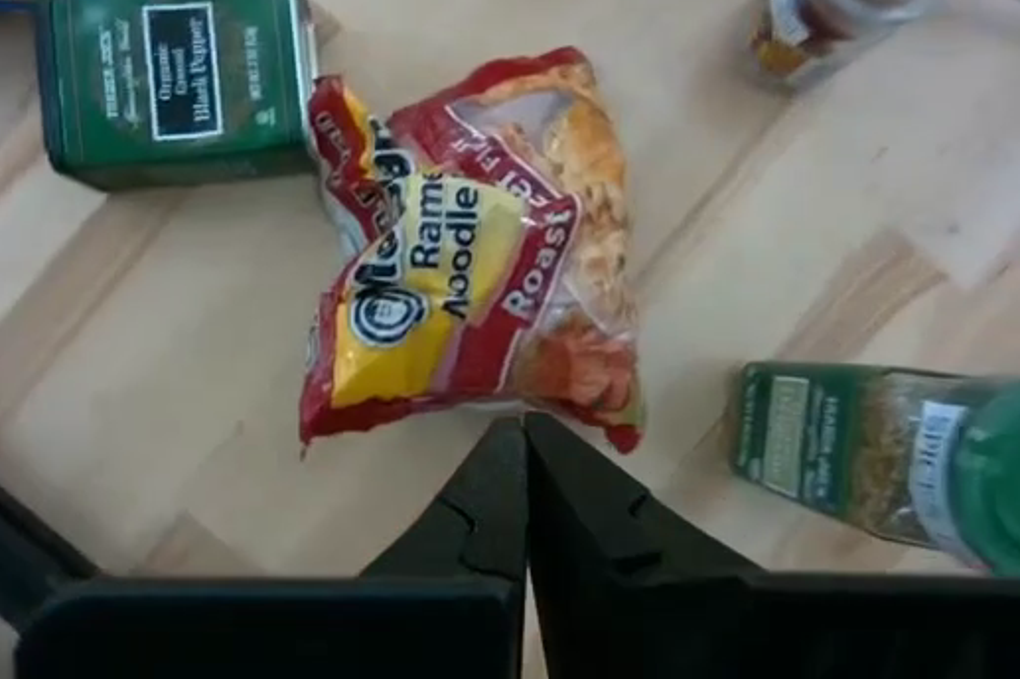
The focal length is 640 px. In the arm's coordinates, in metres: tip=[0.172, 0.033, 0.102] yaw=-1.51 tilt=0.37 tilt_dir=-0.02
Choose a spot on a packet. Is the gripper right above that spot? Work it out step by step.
Packet: at (478, 312)
Where the gripper would land: (486, 399)
Gap right in the image ≈ -0.003 m
Gap up in the image ≈ 0.025 m
Image right, in the arm's axes = (cos(yaw), sin(yaw)) = (cos(-1.51), sin(-1.51)) = (0.061, -0.998)
Image up, in the arm's axes = (-sin(yaw), cos(yaw)) = (0.998, 0.061)
Move = gap right × image right + gap up × image up = -0.003 × (0.061, -0.998) + 0.025 × (0.998, 0.061) = (0.025, 0.005) m
Goal = tip + move = (0.172, 0.033) + (0.025, 0.005) = (0.197, 0.038) m
Length of the move = √(0.025² + 0.005²) = 0.025 m
Lined up (within 0.02 m)? 0.025 ≥ 0.02, so no
